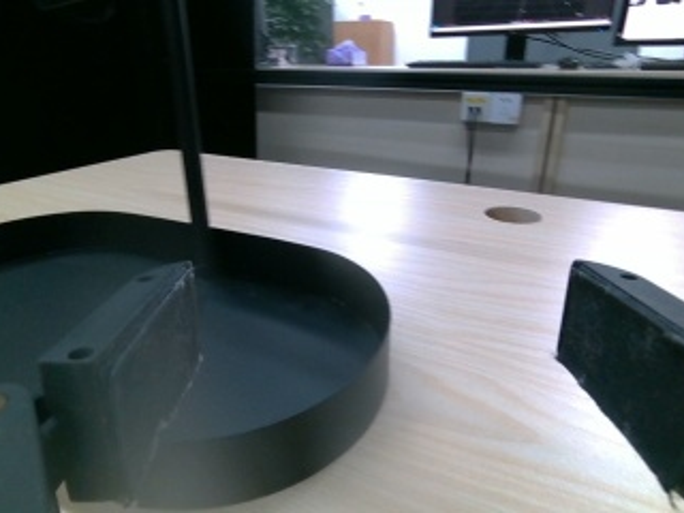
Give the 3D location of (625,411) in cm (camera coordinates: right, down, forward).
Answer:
(4.9, 2.7, 8.0)

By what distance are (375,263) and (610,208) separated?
0.857 ft

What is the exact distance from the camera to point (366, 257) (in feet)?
1.116

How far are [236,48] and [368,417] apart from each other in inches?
69.29

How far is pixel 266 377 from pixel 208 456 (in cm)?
6.9

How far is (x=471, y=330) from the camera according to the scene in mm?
250

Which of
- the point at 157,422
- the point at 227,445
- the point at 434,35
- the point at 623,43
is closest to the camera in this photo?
the point at 157,422

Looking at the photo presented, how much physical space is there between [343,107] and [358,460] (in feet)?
5.214

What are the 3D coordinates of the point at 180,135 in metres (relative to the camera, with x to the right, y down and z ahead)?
(-0.093, -0.070, 0.267)

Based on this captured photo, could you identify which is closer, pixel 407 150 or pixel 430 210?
pixel 430 210

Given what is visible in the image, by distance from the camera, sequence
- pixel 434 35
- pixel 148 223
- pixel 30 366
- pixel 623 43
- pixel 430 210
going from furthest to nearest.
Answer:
pixel 434 35 → pixel 623 43 → pixel 430 210 → pixel 148 223 → pixel 30 366

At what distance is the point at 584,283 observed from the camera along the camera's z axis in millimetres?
90

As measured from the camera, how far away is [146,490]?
0.480ft

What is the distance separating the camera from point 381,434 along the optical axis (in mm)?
181

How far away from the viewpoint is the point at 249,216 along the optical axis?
0.424 m

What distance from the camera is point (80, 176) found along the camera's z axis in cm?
59.2

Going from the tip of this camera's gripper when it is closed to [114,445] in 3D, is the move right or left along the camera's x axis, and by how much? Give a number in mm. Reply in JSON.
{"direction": "left", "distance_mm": 41}

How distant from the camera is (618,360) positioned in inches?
3.19

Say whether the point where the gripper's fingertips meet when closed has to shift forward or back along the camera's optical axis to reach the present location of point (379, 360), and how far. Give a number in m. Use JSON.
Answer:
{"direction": "forward", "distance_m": 0.065}

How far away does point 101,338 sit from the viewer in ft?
0.226

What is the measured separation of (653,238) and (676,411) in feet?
1.187

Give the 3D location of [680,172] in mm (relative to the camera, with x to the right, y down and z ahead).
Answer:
(884, -221, 1209)

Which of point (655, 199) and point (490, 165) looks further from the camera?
point (490, 165)

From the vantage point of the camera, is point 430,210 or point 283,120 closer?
point 430,210

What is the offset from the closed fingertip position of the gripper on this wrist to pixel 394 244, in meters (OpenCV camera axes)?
(0.032, -0.016, 0.247)

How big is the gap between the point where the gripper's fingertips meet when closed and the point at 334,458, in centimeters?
8.8

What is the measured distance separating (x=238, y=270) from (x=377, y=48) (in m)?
1.896
